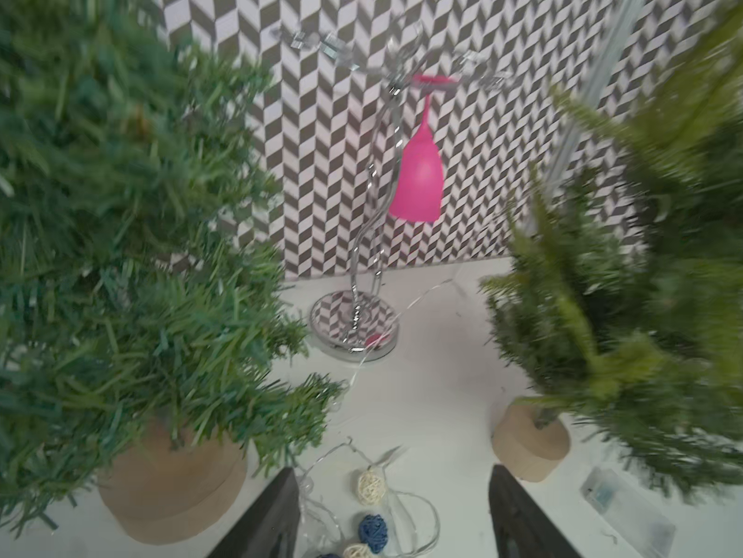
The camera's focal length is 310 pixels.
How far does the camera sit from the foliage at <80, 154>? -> 109 mm
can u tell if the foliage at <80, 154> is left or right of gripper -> left
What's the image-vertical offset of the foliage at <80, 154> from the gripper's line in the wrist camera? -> up by 77 mm
